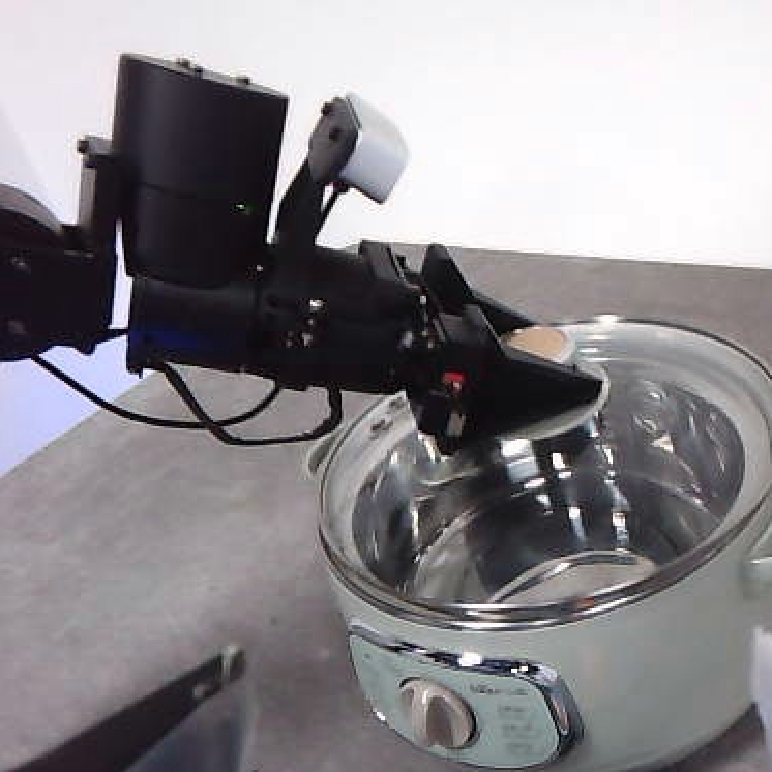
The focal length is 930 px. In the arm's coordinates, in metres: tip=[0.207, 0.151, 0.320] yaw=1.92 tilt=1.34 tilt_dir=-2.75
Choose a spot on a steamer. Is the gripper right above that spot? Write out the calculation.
Steamer: at (661, 663)
Going straight down, the gripper lands: below the picture
Offset right in the picture ≈ 0.033 m
Offset up in the picture ≈ 0.199 m
Picture right, in the arm's axes = (cos(yaw), sin(yaw)) = (cos(1.92), sin(1.92)) = (-0.342, 0.940)
Picture up, in the arm's axes = (-sin(yaw), cos(yaw)) = (-0.940, -0.342)
Move = offset right × picture right + offset up × picture up = 0.033 × (-0.342, 0.940) + 0.199 × (-0.940, -0.342) = (-0.198, -0.037) m
Goal = tip + move = (0.207, 0.151) + (-0.198, -0.037) = (0.009, 0.114) m
Distance to move = √((-0.198)² + (-0.037)²) = 0.201 m
Lined up (within 0.02 m)? 0.201 ≥ 0.02, so no
